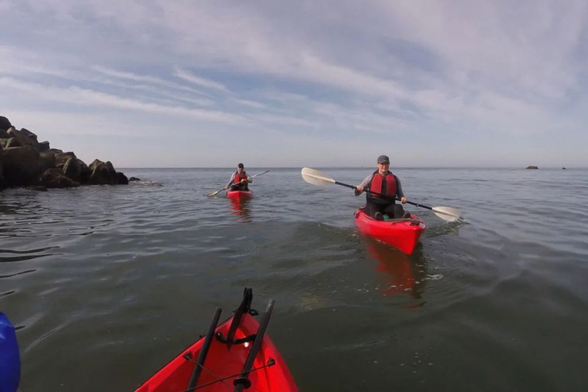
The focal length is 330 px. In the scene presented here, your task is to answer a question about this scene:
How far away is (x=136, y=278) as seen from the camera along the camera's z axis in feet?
19.3

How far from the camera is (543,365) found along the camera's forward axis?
138 inches

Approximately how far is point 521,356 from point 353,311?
76.4 inches

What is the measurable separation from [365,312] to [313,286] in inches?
44.9

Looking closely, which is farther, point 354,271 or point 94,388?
point 354,271

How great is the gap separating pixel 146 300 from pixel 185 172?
74063 millimetres

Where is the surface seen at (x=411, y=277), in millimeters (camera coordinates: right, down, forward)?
(2079, 1449, 5926)

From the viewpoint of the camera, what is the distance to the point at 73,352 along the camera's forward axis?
3738mm

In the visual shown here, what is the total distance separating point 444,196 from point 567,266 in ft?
47.5

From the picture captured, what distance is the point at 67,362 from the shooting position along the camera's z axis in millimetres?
3578

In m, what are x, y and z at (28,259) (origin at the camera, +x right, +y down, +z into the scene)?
(-5.37, 1.28, 6.77)

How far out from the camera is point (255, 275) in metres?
6.07

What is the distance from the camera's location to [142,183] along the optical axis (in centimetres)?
3016

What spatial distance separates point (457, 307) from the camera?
4.72 meters

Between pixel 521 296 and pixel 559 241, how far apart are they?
4357mm

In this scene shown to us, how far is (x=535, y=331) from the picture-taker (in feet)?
13.5

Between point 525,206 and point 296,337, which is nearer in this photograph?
point 296,337

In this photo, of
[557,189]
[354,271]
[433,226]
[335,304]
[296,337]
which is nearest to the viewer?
[296,337]

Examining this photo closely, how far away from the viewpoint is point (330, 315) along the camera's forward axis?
4.57 metres

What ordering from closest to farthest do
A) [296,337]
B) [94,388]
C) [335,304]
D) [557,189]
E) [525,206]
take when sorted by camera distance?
1. [94,388]
2. [296,337]
3. [335,304]
4. [525,206]
5. [557,189]

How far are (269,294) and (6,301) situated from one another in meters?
3.82

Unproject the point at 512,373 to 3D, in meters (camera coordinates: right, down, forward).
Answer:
(2.20, 1.79, 3.37)
